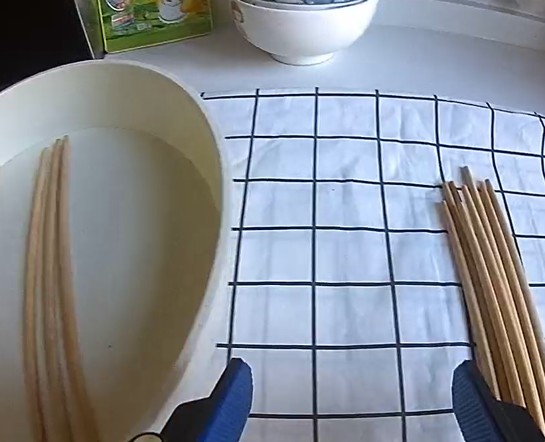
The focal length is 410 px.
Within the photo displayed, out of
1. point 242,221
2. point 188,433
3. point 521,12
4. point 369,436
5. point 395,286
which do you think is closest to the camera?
point 188,433

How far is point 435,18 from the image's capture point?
0.398m

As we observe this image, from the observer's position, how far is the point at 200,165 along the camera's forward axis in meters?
0.257

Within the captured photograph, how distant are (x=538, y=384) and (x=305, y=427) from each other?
0.455 ft

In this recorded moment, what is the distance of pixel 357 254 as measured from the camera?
0.812ft

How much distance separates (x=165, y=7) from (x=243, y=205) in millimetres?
263

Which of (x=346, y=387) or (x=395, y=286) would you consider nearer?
(x=346, y=387)

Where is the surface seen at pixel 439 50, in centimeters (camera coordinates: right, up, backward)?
(17.0, 18.9, -38.5)

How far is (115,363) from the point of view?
0.195 meters

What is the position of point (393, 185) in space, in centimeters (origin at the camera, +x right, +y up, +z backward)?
(8.5, 2.6, -27.7)

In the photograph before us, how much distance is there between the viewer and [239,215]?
272 mm

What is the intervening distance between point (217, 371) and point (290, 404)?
0.146ft

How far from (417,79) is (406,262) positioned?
0.205m

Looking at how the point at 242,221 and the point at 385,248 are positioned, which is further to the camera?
the point at 242,221

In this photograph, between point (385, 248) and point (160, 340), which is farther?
point (385, 248)

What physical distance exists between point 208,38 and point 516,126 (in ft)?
1.055

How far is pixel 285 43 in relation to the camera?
0.324m

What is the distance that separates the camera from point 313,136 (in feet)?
0.984

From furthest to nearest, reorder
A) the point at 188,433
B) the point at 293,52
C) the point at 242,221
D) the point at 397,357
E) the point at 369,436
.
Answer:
1. the point at 293,52
2. the point at 242,221
3. the point at 397,357
4. the point at 369,436
5. the point at 188,433

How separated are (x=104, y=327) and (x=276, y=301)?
101 mm

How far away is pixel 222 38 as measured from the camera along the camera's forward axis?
1.347ft

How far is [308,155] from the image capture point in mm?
293

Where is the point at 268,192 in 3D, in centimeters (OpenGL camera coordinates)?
(-0.3, 2.0, -28.0)
